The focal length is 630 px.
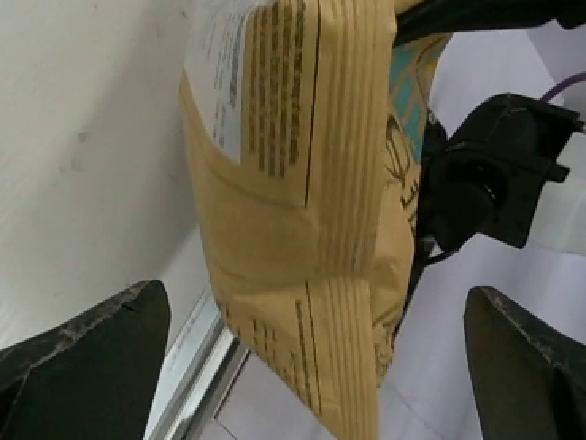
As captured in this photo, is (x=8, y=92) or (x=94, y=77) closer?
(x=8, y=92)

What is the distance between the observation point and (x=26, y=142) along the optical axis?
0.311 m

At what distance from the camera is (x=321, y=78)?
0.145 m

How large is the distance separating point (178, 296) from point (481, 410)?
253 millimetres

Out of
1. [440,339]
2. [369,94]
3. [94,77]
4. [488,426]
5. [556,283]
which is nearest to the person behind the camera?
[488,426]

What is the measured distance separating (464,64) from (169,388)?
0.390m

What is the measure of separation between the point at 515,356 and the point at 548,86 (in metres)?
0.633

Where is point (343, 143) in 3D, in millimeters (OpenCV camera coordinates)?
(13, -19, 156)

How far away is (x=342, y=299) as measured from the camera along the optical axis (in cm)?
19.6

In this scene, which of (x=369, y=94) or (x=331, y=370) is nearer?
(x=369, y=94)

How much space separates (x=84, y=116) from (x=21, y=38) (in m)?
0.046

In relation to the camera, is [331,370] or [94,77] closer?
[331,370]

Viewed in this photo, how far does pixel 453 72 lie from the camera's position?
0.551 metres

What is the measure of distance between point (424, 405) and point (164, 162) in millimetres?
292

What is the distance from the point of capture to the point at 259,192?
0.567 ft

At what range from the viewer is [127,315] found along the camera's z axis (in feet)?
0.410

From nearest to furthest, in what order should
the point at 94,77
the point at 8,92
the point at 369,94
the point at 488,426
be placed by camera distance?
the point at 488,426 → the point at 369,94 → the point at 8,92 → the point at 94,77

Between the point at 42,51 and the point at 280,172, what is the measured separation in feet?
0.689

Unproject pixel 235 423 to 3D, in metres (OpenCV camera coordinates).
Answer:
(-0.034, 0.121, 0.373)

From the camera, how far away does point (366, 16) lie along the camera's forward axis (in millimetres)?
141

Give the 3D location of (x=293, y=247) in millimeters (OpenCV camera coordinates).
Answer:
(0, 8, 181)

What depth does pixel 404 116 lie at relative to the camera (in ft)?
0.667

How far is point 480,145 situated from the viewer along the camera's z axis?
1.166 ft
